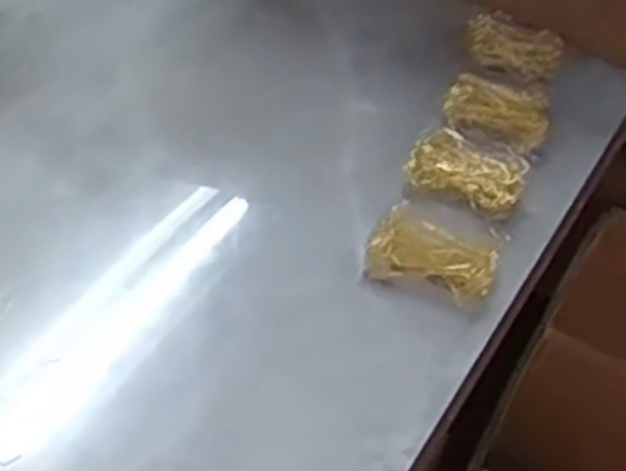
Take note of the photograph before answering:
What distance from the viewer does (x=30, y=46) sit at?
640 mm

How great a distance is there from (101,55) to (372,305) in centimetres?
27.4

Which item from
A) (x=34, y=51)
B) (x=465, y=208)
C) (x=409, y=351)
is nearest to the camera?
(x=409, y=351)

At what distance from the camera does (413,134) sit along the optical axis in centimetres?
62.0

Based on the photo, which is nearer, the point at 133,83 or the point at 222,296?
the point at 222,296

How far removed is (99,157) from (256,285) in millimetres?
143

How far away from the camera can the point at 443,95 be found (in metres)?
0.657

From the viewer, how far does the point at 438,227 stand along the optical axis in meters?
0.557

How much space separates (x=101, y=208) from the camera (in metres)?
0.555

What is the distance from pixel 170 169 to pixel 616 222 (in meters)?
0.347

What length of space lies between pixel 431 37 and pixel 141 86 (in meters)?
0.219

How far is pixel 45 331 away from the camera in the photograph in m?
0.481

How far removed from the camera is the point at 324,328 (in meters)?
0.517

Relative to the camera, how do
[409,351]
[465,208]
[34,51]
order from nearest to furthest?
[409,351]
[465,208]
[34,51]

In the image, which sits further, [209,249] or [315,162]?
[315,162]

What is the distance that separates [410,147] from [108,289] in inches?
8.82

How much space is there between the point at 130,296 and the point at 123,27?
0.247 metres

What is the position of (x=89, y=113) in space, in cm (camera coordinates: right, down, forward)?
(-14.9, -8.1, 60.9)

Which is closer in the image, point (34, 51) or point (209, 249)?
point (209, 249)

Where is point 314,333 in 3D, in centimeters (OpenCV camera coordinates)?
(0.1, 5.5, 51.3)

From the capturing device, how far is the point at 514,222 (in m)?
0.580

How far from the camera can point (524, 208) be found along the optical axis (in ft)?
1.945

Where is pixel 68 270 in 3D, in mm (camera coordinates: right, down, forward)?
(-139, 20, 516)
